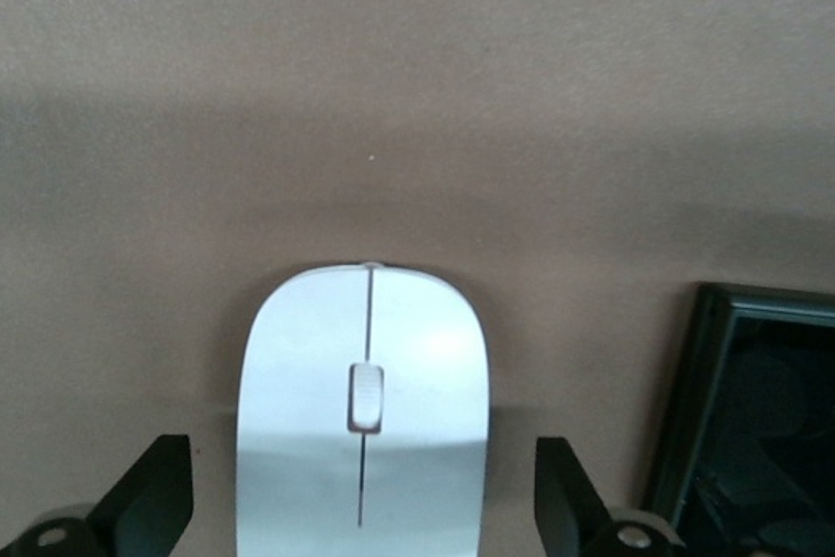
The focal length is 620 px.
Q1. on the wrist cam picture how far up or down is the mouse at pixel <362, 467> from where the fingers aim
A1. up 18 mm

